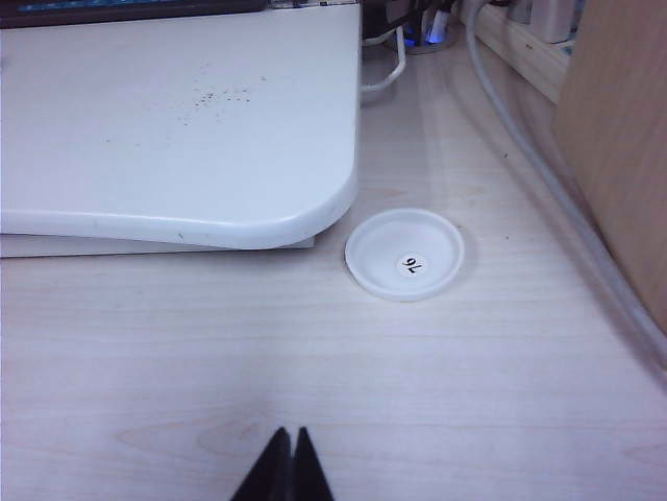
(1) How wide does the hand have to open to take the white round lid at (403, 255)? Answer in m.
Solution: Roughly 0.070 m
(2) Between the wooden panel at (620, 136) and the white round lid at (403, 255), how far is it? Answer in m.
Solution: Roughly 0.130 m
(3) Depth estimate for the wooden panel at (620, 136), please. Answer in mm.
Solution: Roughly 251 mm
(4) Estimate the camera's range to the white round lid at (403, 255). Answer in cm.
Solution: Roughly 28.0 cm
